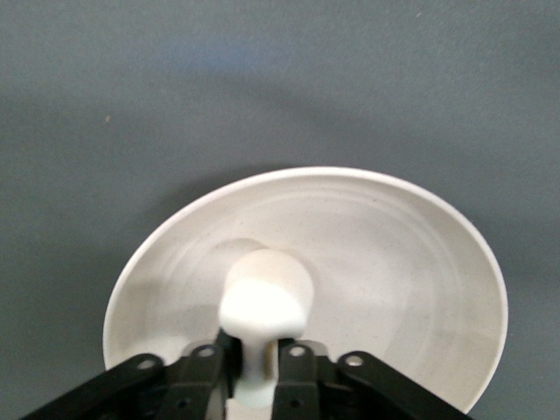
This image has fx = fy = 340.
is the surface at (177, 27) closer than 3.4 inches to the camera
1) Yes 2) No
2
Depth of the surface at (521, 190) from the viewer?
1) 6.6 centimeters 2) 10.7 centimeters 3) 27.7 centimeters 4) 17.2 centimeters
4
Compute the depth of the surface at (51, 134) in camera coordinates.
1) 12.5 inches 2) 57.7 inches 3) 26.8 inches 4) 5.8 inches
4
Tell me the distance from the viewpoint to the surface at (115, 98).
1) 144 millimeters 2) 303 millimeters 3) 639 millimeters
1
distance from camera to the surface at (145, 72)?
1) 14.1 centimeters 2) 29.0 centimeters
1
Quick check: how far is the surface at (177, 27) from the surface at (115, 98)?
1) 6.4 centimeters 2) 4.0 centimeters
2
